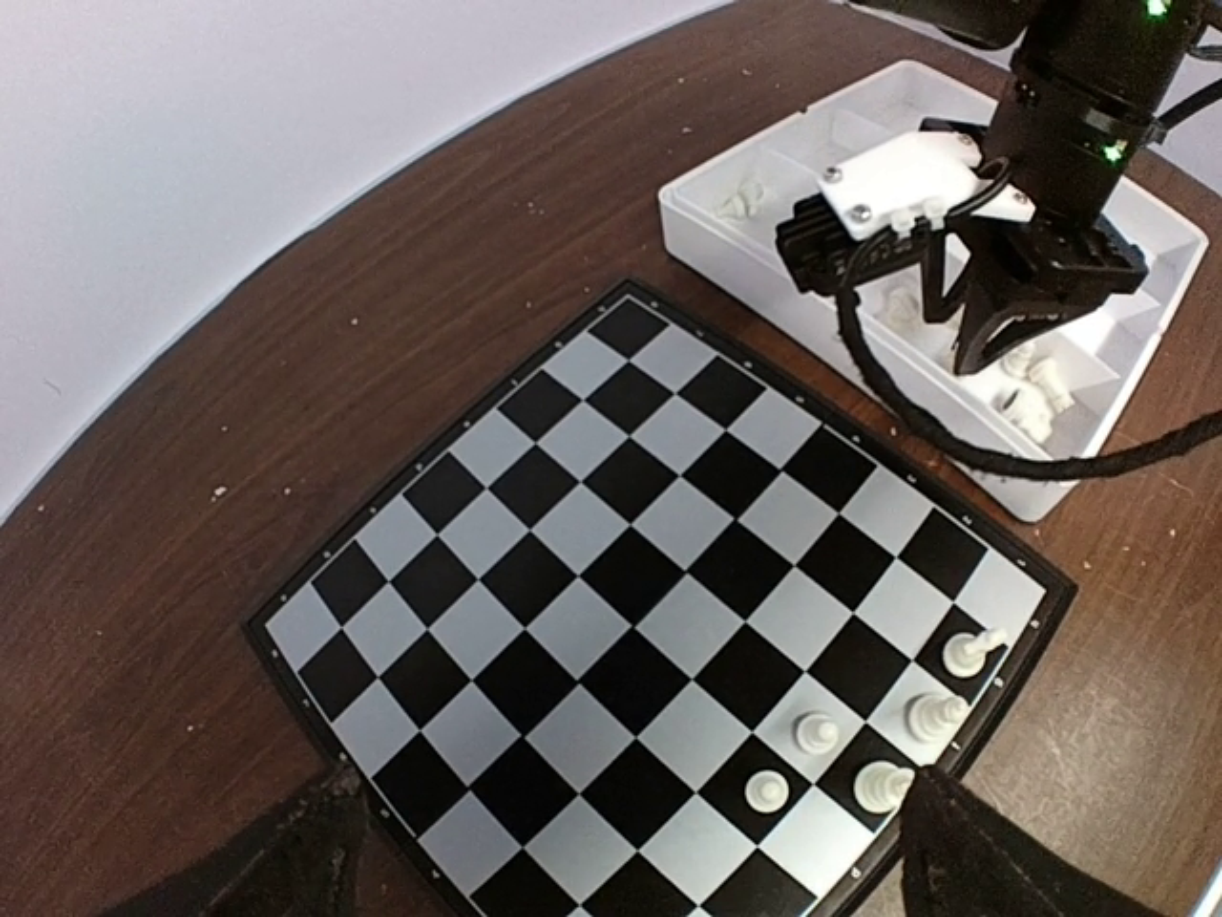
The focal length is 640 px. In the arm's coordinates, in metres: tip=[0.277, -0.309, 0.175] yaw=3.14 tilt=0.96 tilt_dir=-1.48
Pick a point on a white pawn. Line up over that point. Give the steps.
White pawn: pixel (881, 788)
Where the gripper would land: (684, 813)
Offset right in the picture ≈ 0.074 m
Offset up in the picture ≈ 0.004 m
Picture right, in the arm's axes = (cos(yaw), sin(yaw)) = (cos(3.14), sin(3.14)) = (-1.000, 0.002)
Picture up, in the arm's axes = (-sin(yaw), cos(yaw)) = (-0.002, -1.000)
Move = offset right × picture right + offset up × picture up = 0.074 × (-1.000, 0.002) + 0.004 × (-0.002, -1.000) = (-0.074, -0.004) m
Goal = tip + move = (0.277, -0.309) + (-0.074, -0.004) = (0.203, -0.313) m
Length of the move = √((-0.074)² + (-0.004)²) = 0.074 m
Lined up before moving (within 0.02 m)? 0.074 ≥ 0.02, so no
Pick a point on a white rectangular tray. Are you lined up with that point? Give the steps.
White rectangular tray: pixel (1121, 348)
Where the gripper would land: (684, 813)
Offset right in the picture ≈ 0.273 m
Offset up in the picture ≈ 0.216 m
Picture right, in the arm's axes = (cos(yaw), sin(yaw)) = (cos(3.14), sin(3.14)) = (-1.000, 0.002)
Picture up, in the arm's axes = (-sin(yaw), cos(yaw)) = (-0.002, -1.000)
Move = offset right × picture right + offset up × picture up = 0.273 × (-1.000, 0.002) + 0.216 × (-0.002, -1.000) = (-0.273, -0.215) m
Goal = tip + move = (0.277, -0.309) + (-0.273, -0.215) = (0.004, -0.524) m
Length of the move = √((-0.273)² + (-0.215)²) = 0.347 m
Lined up (within 0.02 m)? 0.347 ≥ 0.02, so no
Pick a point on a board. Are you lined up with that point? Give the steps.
Board: pixel (655, 554)
Where the gripper would land: (684, 813)
Offset right in the picture ≈ -0.009 m
Offset up in the picture ≈ 0.106 m
Picture right, in the arm's axes = (cos(yaw), sin(yaw)) = (cos(3.14), sin(3.14)) = (-1.000, 0.002)
Picture up, in the arm's axes = (-sin(yaw), cos(yaw)) = (-0.002, -1.000)
Move = offset right × picture right + offset up × picture up = -0.009 × (-1.000, 0.002) + 0.106 × (-0.002, -1.000) = (0.009, -0.106) m
Goal = tip + move = (0.277, -0.309) + (0.009, -0.106) = (0.286, -0.415) m
Length of the move = √(0.009² + (-0.106)²) = 0.106 m
Lined up (within 0.02 m)? 0.106 ≥ 0.02, so no
